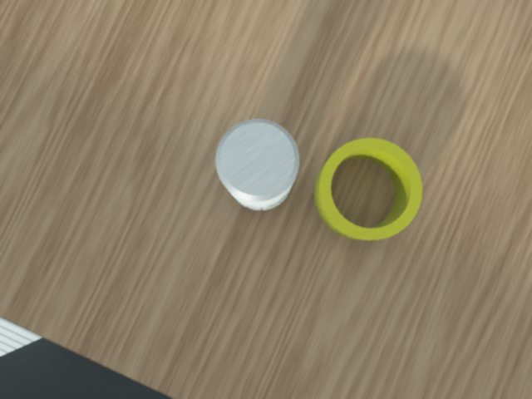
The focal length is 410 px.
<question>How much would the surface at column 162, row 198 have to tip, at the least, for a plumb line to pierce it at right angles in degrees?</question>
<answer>0°</answer>
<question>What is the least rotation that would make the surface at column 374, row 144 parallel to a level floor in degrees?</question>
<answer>0°</answer>
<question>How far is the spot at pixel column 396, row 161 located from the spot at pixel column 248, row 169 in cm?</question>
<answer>16.1 cm</answer>
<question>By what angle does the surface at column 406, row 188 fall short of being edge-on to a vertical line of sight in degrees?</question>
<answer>0°</answer>
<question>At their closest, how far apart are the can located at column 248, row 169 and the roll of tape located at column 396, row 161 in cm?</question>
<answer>2.5 cm</answer>
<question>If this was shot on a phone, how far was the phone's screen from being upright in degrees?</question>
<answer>85°</answer>
